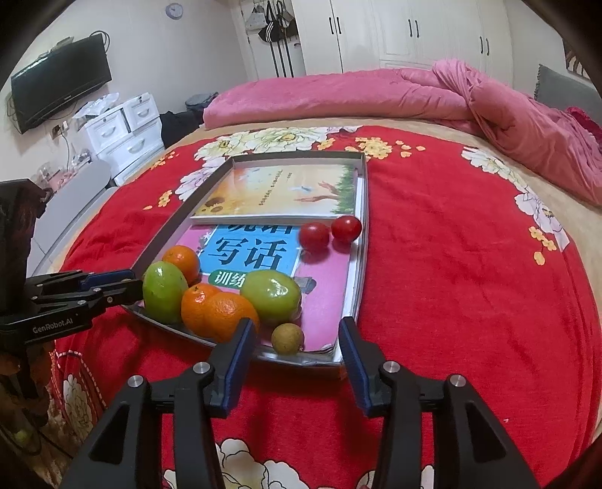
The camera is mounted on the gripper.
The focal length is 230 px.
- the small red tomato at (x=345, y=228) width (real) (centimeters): 2.8
